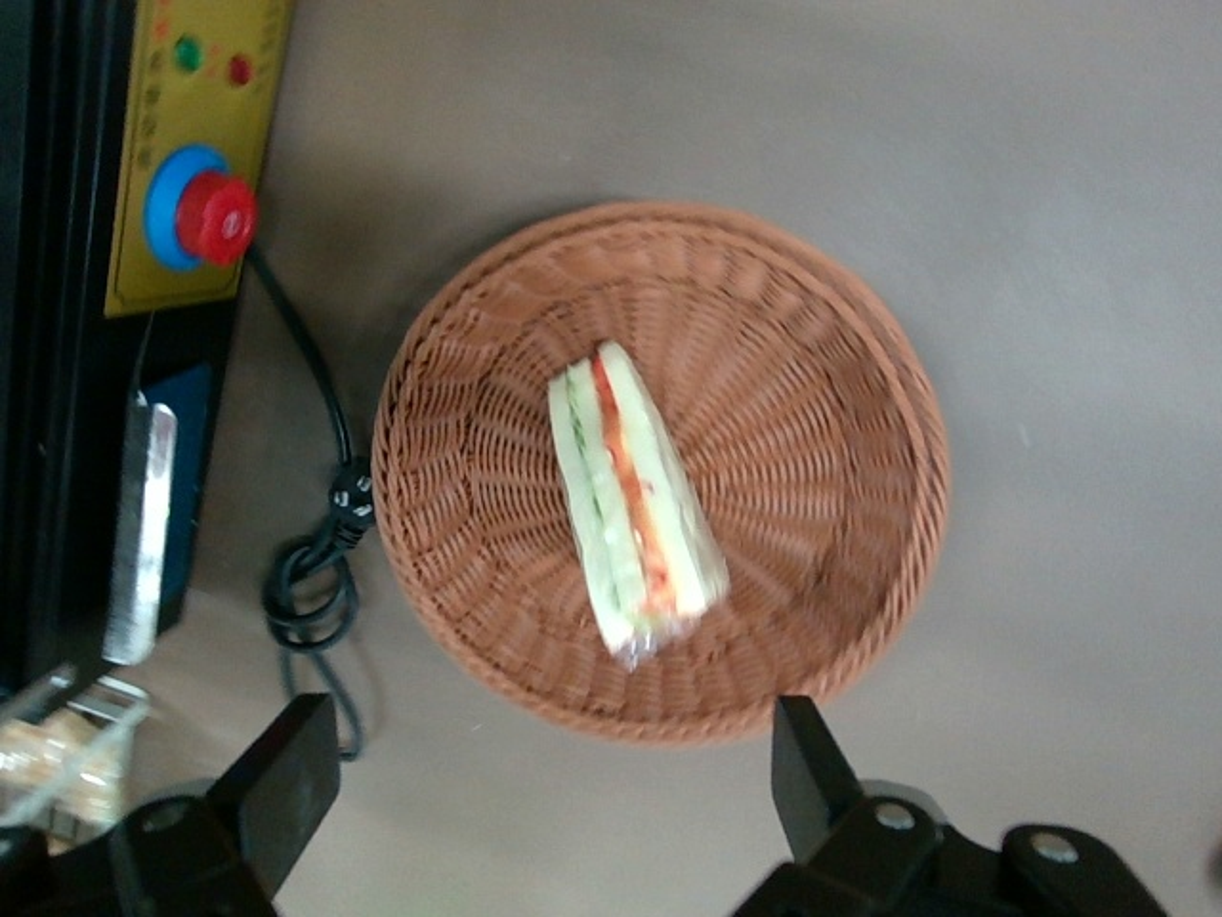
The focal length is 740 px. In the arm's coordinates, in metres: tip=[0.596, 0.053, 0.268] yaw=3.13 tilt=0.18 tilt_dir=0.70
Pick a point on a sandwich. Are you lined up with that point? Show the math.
Sandwich: pixel (634, 501)
Where the gripper would land: (642, 471)
Offset right in the picture ≈ -0.002 m
Offset up in the picture ≈ -0.012 m
Picture right, in the arm's axes = (cos(yaw), sin(yaw)) = (cos(3.13), sin(3.13)) = (-1.000, 0.012)
Picture up, in the arm's axes = (-sin(yaw), cos(yaw)) = (-0.012, -1.000)
Move = offset right × picture right + offset up × picture up = -0.002 × (-1.000, 0.012) + (-0.012) × (-0.012, -1.000) = (0.002, 0.012) m
Target = tip + move = (0.596, 0.053) + (0.002, 0.012) = (0.598, 0.065) m
Length of the move = √(0.002² + 0.012²) = 0.012 m
Lined up (within 0.02 m)? 0.012 < 0.02, so yes
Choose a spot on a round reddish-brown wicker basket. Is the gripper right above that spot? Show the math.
Round reddish-brown wicker basket: pixel (442, 383)
Where the gripper would land: (642, 471)
Offset right in the picture ≈ -0.110 m
Offset up in the picture ≈ 0.031 m
Picture right, in the arm's axes = (cos(yaw), sin(yaw)) = (cos(3.13), sin(3.13)) = (-1.000, 0.012)
Picture up, in the arm's axes = (-sin(yaw), cos(yaw)) = (-0.012, -1.000)
Move = offset right × picture right + offset up × picture up = -0.110 × (-1.000, 0.012) + 0.031 × (-0.012, -1.000) = (0.110, -0.032) m
Target = tip + move = (0.596, 0.053) + (0.110, -0.032) = (0.706, 0.021) m
Length of the move = √(0.110² + (-0.032)²) = 0.115 m
Lined up (within 0.02 m)? 0.115 ≥ 0.02, so no
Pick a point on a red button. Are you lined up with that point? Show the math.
Red button: pixel (212, 218)
Where the gripper would land: (642, 471)
Offset right in the picture ≈ -0.192 m
Offset up in the picture ≈ 0.113 m
Picture right, in the arm's axes = (cos(yaw), sin(yaw)) = (cos(3.13), sin(3.13)) = (-1.000, 0.012)
Picture up, in the arm's axes = (-sin(yaw), cos(yaw)) = (-0.012, -1.000)
Move = offset right × picture right + offset up × picture up = -0.192 × (-1.000, 0.012) + 0.113 × (-0.012, -1.000) = (0.191, -0.115) m
Target = tip + move = (0.596, 0.053) + (0.191, -0.115) = (0.787, -0.062) m
Length of the move = √(0.191² + (-0.115)²) = 0.223 m
Lined up (within 0.02 m)? 0.223 ≥ 0.02, so no
